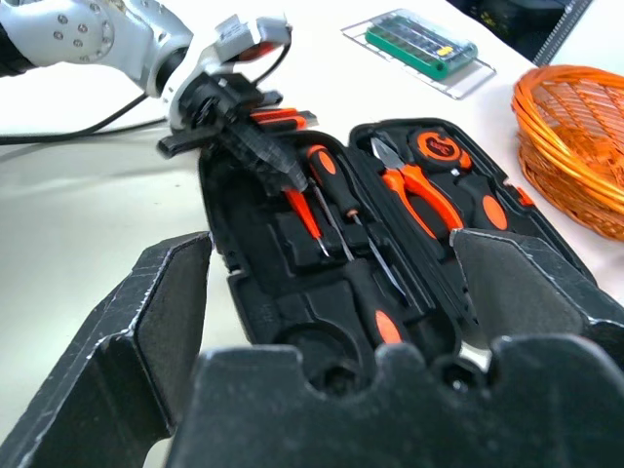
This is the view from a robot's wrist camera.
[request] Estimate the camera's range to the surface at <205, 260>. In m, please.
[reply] 0.096 m.
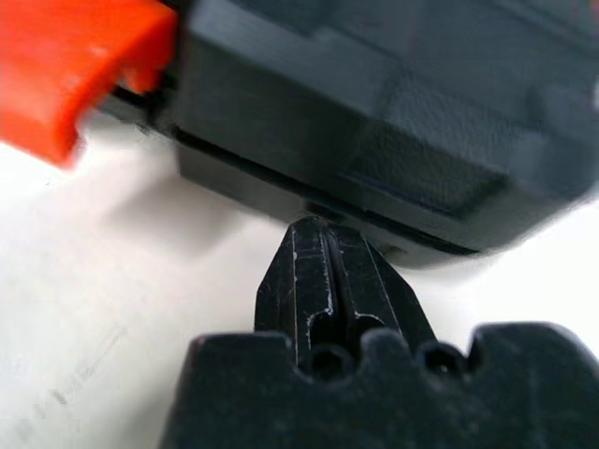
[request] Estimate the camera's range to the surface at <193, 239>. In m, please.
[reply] 0.118 m.
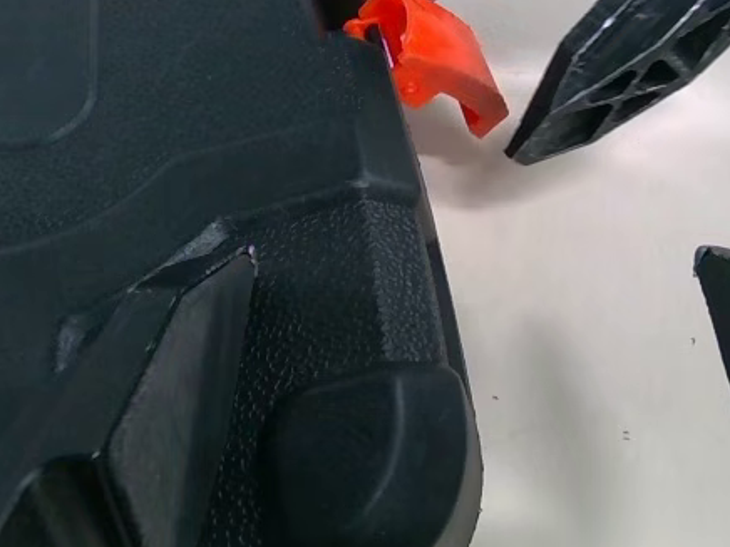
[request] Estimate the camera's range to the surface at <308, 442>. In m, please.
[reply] 0.091 m.
